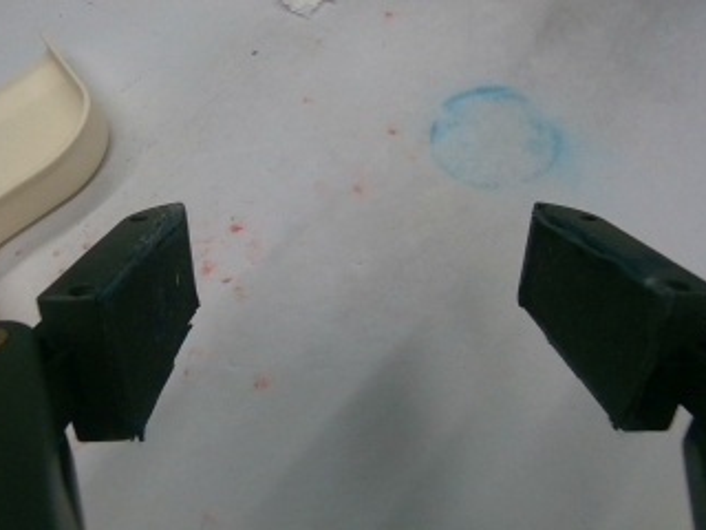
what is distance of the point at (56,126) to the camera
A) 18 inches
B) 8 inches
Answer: B
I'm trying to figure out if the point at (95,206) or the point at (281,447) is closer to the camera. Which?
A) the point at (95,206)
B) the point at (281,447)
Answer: B
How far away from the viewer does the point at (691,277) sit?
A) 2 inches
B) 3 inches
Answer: B
